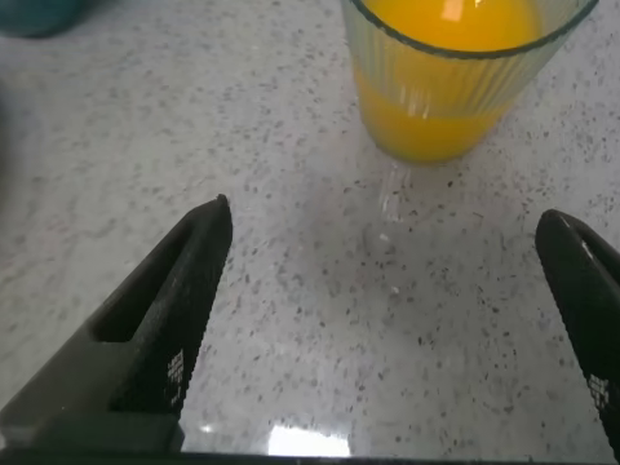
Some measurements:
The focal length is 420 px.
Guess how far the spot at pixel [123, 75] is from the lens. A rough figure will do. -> The spot at pixel [123, 75] is at a depth of 10 inches.
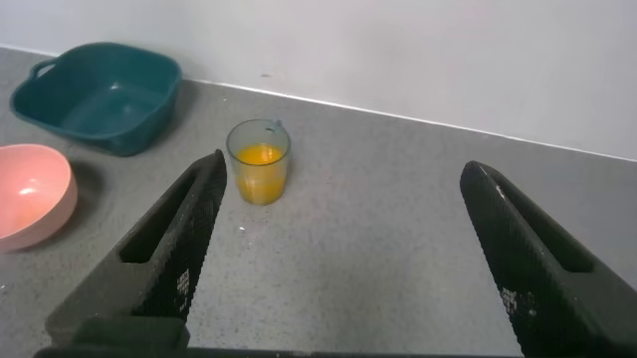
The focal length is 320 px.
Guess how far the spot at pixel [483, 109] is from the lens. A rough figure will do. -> The spot at pixel [483, 109] is at a depth of 24 inches.
